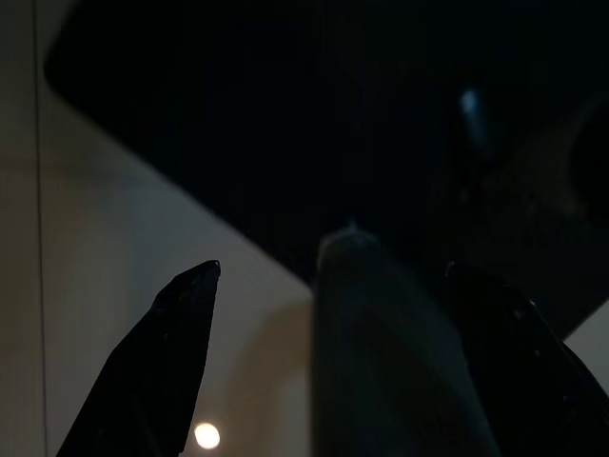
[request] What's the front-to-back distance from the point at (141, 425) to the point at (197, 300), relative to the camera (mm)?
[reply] Around 27 millimeters
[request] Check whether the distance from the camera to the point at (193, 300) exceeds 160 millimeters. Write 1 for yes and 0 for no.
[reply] 0
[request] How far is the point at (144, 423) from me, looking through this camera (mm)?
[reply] Around 65 millimeters
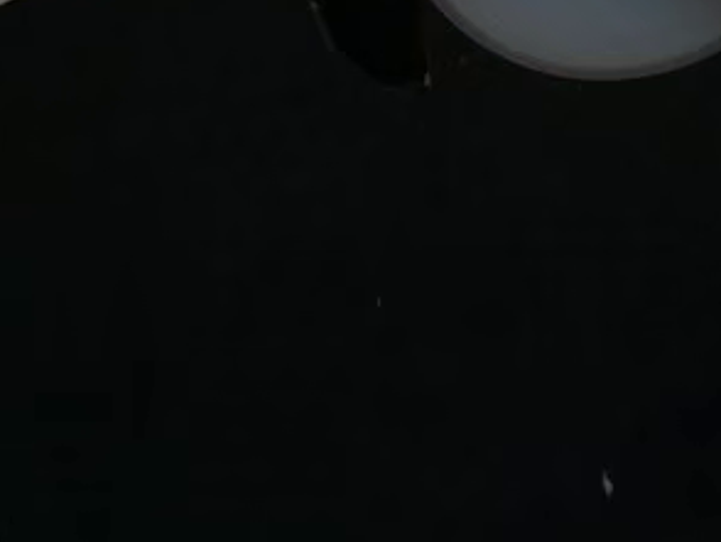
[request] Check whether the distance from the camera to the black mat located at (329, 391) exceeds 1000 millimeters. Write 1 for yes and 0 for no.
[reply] 0
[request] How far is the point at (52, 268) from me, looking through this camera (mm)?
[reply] Around 661 millimeters
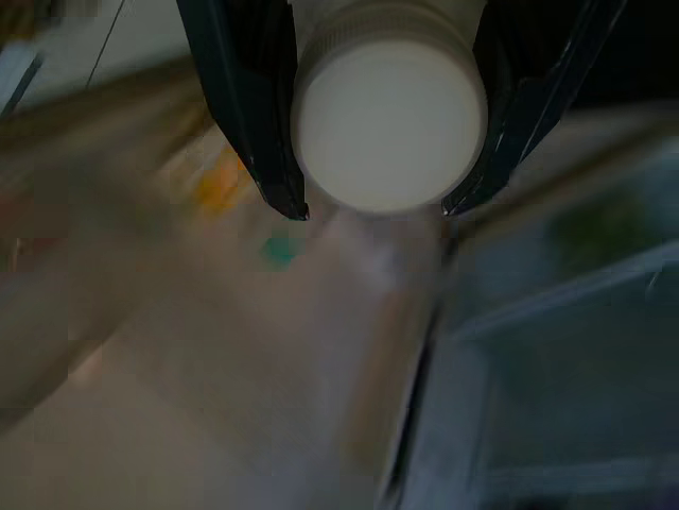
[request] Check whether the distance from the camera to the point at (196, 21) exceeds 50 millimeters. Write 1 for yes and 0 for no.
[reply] 1
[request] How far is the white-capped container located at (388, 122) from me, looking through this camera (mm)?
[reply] Around 77 millimeters
